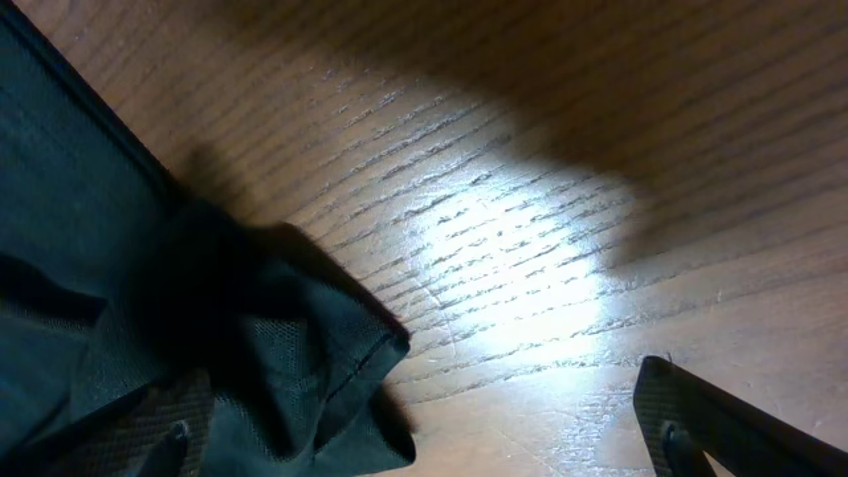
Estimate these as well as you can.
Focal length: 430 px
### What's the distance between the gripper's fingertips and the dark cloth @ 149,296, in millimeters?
I estimate 76 mm.

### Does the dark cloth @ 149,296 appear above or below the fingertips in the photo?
The dark cloth @ 149,296 appears above the fingertips in the photo.

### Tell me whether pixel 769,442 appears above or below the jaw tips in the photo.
In the photo, pixel 769,442 is below the jaw tips.

